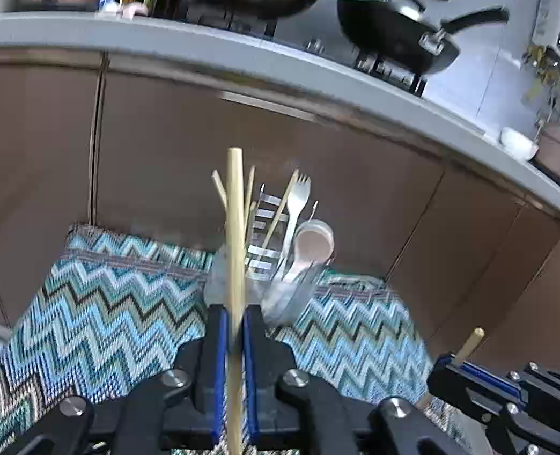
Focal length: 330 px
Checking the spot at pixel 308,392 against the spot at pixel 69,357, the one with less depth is the spot at pixel 308,392.
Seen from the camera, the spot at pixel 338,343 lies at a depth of 46.1 centimetres.
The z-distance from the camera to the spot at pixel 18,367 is 24.7 centimetres.
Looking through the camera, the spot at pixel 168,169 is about 45.1 centimetres away.
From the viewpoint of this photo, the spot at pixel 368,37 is 62.1 centimetres away.
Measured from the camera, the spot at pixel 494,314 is 85.3 centimetres away.
